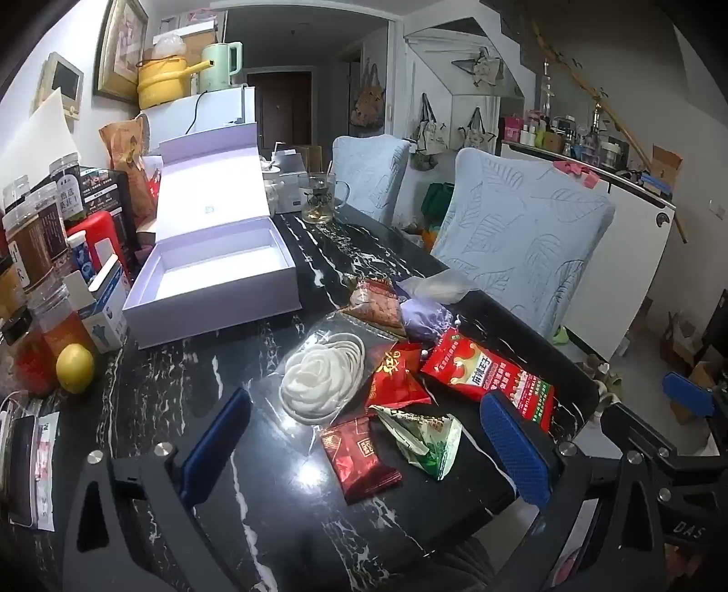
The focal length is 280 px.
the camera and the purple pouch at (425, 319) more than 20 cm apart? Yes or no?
Yes

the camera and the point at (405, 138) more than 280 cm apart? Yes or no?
No

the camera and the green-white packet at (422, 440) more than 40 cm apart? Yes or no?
No

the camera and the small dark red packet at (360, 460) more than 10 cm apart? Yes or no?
Yes

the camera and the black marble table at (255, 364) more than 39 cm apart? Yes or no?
No

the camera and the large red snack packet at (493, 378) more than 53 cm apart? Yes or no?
No

